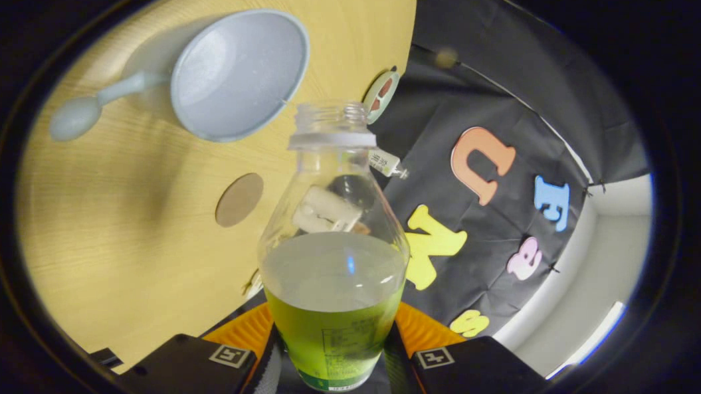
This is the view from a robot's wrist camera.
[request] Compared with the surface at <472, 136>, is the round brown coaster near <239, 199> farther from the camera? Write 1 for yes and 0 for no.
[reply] 0
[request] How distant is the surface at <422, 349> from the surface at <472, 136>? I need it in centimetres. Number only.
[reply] 90.8
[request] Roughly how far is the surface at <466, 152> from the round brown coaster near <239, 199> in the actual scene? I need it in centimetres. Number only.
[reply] 81.4
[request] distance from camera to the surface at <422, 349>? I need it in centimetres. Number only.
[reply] 6.8
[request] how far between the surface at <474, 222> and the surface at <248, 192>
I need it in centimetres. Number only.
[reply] 82.7
